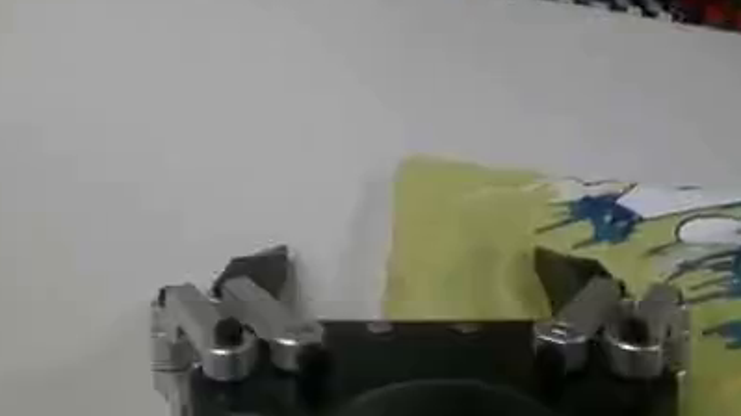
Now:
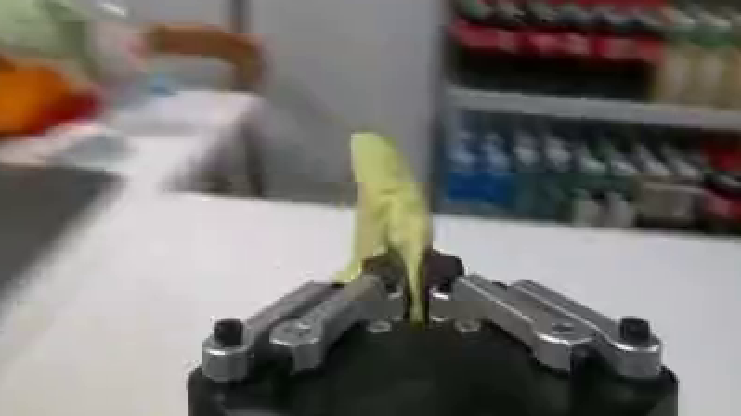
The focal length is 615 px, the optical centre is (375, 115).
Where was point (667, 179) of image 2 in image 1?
hidden
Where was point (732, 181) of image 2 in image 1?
hidden
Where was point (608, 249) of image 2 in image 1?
[583, 21]
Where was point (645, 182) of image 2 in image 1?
hidden
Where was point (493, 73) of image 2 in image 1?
out of view
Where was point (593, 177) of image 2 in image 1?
hidden
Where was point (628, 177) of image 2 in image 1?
hidden
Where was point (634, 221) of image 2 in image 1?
hidden
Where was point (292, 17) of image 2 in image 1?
out of view
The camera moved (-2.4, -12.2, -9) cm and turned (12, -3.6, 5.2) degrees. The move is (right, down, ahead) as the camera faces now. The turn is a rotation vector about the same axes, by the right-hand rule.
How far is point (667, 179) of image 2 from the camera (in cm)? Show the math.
Match in image 1: hidden, so can't triangulate
Depth ≈ 137.6 cm
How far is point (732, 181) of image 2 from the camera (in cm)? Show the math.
Match in image 1: hidden, so can't triangulate
Depth ≈ 135.6 cm
